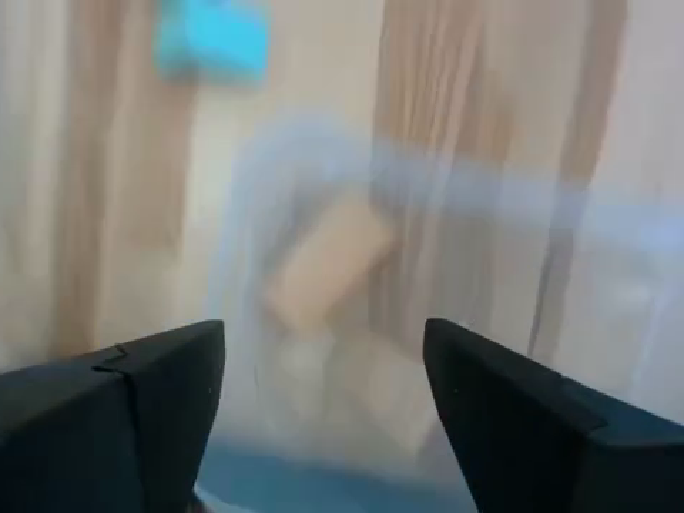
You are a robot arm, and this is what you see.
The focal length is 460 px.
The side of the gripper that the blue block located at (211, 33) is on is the left.
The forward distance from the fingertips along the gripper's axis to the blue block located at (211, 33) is 14.2 cm.
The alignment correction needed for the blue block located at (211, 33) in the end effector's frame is 4.3 cm left and 8.2 cm up.
